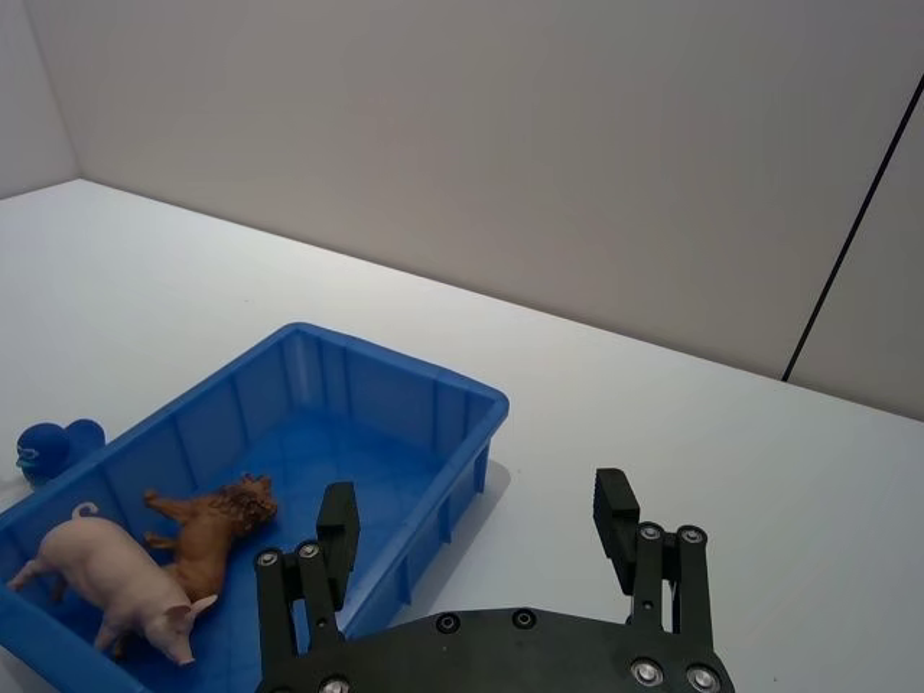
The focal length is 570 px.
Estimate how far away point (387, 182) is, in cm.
59.7
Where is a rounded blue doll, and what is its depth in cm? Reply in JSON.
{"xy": [52, 445], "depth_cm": 35.6}
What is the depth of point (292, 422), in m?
0.425
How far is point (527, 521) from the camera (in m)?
0.367
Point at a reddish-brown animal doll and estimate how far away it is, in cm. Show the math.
Position in the image: (217, 521)
Edges: (206, 495), (222, 590)
Size in the image = √((222 - 206)² + (590 - 495)²) = 96 px
True size ≈ 5.4 cm
Depth = focal length × true size / size in the image = 570 × 5.4 / 96 = 32.1 cm
